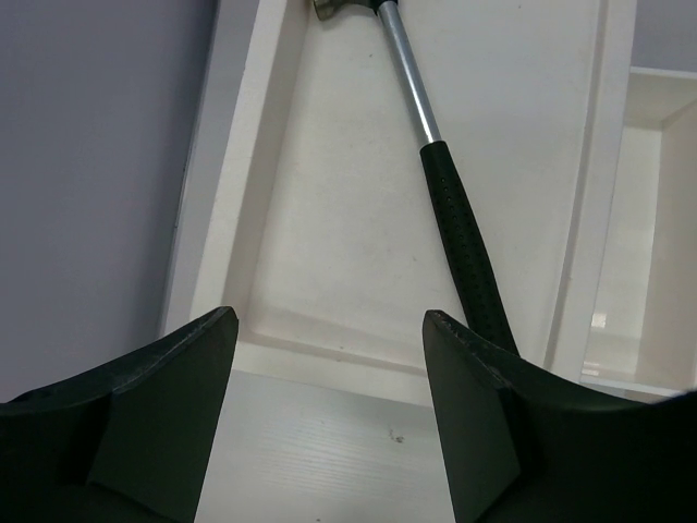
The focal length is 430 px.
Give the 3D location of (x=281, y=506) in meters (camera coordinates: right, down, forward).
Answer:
(-0.068, 0.261, 0.463)

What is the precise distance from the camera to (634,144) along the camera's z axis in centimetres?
39.4

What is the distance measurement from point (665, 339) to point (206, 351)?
1.585 ft

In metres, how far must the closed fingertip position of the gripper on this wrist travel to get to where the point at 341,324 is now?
0.08

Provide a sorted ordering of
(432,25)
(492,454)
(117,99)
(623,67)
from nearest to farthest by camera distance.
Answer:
(492,454) < (623,67) < (432,25) < (117,99)

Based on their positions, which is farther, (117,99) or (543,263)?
(117,99)

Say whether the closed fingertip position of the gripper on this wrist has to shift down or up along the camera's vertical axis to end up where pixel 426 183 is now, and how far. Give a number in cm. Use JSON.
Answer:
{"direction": "up", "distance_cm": 6.3}

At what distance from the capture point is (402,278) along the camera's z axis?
232 millimetres

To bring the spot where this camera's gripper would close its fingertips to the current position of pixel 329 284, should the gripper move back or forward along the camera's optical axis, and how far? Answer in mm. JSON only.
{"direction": "forward", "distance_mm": 86}

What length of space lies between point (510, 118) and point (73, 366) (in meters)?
0.45

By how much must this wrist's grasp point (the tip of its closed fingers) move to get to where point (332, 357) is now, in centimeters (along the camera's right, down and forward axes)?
(0.0, 2.7, 6.2)

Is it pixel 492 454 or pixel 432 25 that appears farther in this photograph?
pixel 432 25

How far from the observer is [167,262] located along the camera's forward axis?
53.8 cm

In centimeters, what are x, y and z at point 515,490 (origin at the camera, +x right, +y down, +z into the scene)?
(2.9, 3.8, 7.2)

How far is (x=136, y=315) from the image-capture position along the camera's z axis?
0.50 meters

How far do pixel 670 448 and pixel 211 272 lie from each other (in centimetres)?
19.7

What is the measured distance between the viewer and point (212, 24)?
0.55 meters

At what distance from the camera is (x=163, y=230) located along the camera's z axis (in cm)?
52.4

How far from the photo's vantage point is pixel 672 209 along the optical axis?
38.0cm

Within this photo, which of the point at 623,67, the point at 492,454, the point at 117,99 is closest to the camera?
the point at 492,454

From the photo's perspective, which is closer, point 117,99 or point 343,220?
point 343,220

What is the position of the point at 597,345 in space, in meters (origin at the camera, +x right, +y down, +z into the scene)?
(0.264, 0.080, 0.439)

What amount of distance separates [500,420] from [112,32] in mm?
483

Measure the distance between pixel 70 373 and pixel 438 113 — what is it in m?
0.42

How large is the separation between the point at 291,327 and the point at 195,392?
0.409ft

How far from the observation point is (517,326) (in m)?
0.22

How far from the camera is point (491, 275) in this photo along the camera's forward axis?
0.713ft
